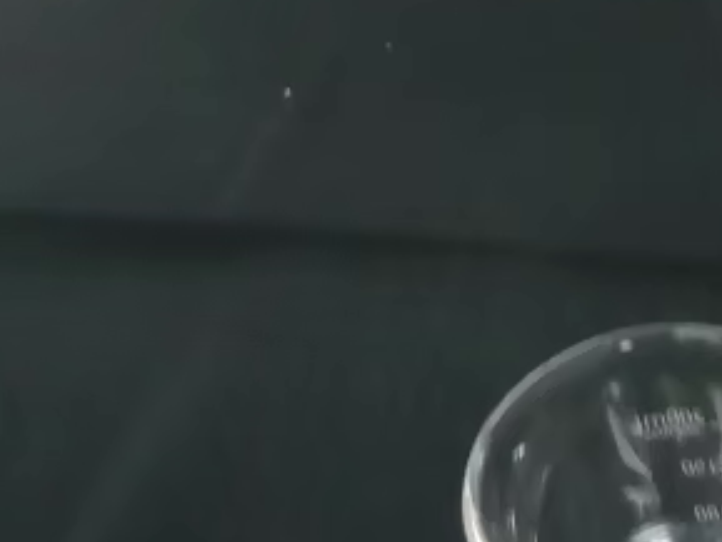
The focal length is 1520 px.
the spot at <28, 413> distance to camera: 18.4 in
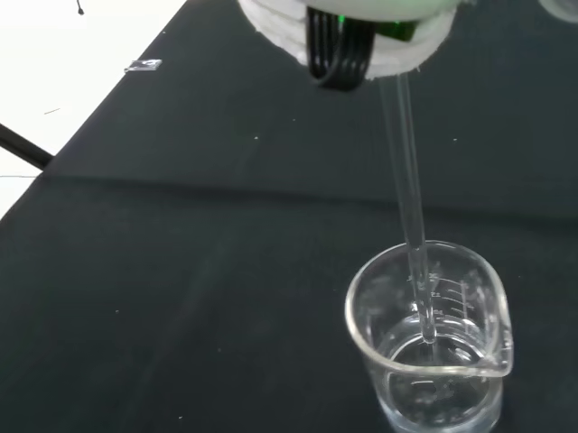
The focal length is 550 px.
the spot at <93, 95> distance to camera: 88.8 in
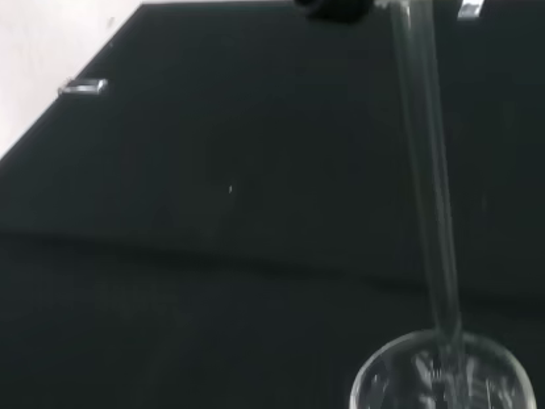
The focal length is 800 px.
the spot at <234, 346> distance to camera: 18.4 in
